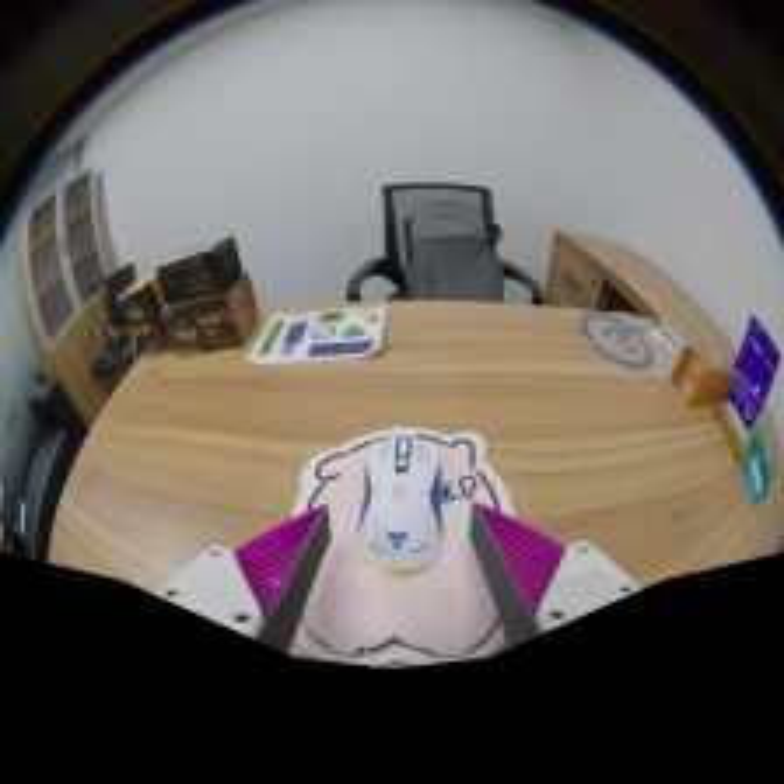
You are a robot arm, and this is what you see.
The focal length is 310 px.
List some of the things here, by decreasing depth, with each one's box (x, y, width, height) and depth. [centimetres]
black office chair: [346, 182, 196, 122]; 93.6 cm
wooden cabinet: [546, 231, 105, 84]; 84.8 cm
purple sign: [284, 322, 24, 21]; 46.4 cm
white printed paper sheet: [248, 304, 137, 60]; 45.3 cm
brown cardboard box: [161, 273, 98, 84]; 41.8 cm
white printed paper sheet: [567, 308, 115, 66]; 41.2 cm
brown cardboard box: [119, 273, 53, 84]; 39.3 cm
white computer mouse: [357, 430, 87, 144]; 21.3 cm
pink mouse pad: [294, 427, 220, 238]; 17.2 cm

